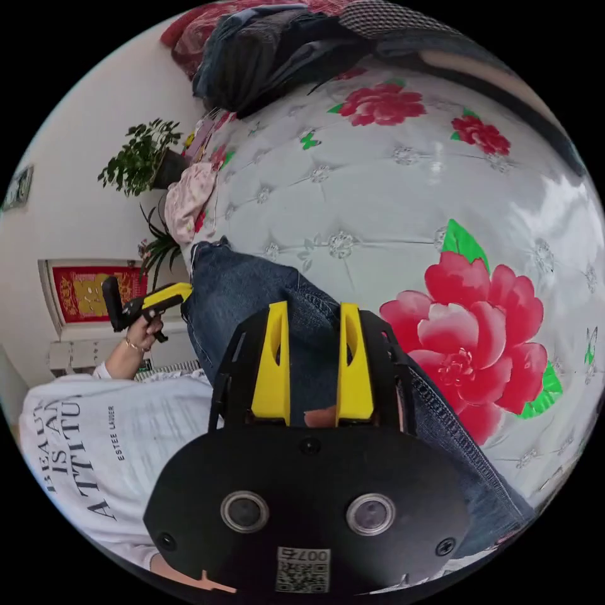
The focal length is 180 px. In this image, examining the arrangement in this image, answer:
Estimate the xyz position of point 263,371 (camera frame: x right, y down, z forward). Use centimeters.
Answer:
(-1.8, 2.8, 7.4)

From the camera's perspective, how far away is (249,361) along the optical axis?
7.9 cm

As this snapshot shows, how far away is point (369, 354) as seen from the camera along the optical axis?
8.0 centimetres

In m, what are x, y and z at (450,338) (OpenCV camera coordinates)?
(0.144, 0.029, 0.137)

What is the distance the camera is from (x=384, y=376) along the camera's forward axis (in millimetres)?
69

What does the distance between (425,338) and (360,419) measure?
13.9 centimetres

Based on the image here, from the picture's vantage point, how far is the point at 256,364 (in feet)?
0.253

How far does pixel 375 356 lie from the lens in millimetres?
79

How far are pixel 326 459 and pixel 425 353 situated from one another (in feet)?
0.527

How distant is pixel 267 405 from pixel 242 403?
0.010 meters

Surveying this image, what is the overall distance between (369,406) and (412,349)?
0.131 metres

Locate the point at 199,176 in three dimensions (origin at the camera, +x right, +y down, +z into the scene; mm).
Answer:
(-316, -397, 389)

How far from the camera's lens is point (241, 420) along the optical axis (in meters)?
0.056

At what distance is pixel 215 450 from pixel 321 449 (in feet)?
0.109

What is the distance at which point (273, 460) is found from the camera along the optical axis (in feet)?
0.130

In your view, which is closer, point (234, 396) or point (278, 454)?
point (278, 454)

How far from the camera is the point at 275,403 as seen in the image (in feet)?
0.204

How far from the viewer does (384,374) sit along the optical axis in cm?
7.0
